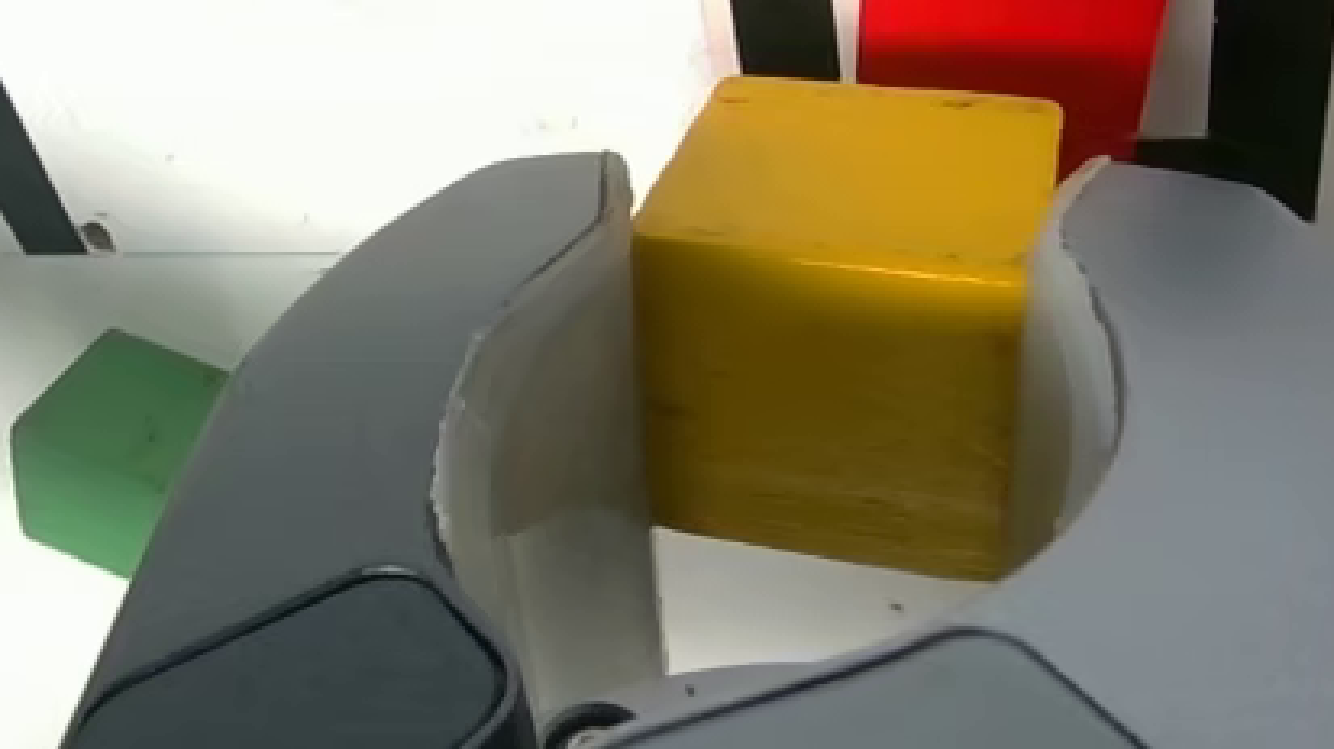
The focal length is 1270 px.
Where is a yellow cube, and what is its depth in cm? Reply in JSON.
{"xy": [834, 234], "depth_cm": 11.7}
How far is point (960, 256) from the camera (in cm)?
11.3
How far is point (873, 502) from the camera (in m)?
0.121
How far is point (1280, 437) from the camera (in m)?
0.072
